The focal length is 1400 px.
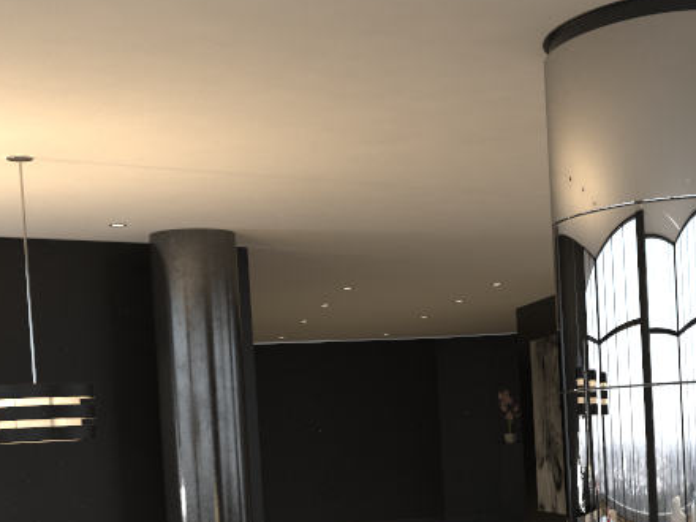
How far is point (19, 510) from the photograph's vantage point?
29.7ft

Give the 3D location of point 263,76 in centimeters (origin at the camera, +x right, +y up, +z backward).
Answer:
(-31, 68, -552)

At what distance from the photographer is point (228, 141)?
664cm

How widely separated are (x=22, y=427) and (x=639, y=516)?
10.2 ft

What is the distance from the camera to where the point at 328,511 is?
65.3ft

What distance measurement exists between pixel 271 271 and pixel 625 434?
286 inches

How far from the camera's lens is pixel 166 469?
30.0 feet

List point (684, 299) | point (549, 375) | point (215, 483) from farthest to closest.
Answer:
point (549, 375) → point (215, 483) → point (684, 299)

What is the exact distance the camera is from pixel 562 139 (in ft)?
16.1

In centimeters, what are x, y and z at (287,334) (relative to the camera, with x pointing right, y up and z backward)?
(-79, -97, -1858)

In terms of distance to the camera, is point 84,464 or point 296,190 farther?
point 84,464

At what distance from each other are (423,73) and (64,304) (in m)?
4.52

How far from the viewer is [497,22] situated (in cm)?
489

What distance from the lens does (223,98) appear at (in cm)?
584

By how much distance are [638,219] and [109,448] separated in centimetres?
563

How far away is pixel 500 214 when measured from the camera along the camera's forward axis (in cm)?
906

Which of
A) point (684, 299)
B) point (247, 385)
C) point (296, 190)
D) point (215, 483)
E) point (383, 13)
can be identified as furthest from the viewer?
point (247, 385)

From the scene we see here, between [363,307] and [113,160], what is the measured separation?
8354 mm

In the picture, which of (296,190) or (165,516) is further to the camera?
(165,516)

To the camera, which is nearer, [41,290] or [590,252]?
[590,252]

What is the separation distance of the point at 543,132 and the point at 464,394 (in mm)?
13927

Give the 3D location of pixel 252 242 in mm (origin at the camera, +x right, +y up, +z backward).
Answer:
(-652, 113, -9947)

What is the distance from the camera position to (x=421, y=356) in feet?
66.9
